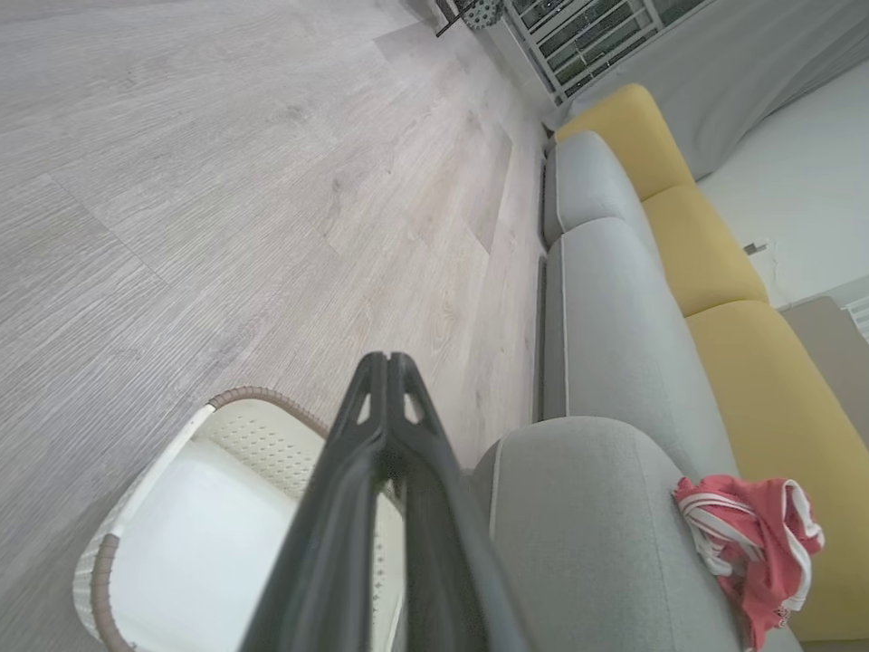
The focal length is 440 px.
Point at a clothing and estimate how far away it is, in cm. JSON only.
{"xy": [754, 544], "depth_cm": 51.3}
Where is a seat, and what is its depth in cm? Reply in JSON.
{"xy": [592, 533], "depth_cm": 56.0}
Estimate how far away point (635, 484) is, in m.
0.592
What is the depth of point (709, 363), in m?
1.626
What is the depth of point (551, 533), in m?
0.590
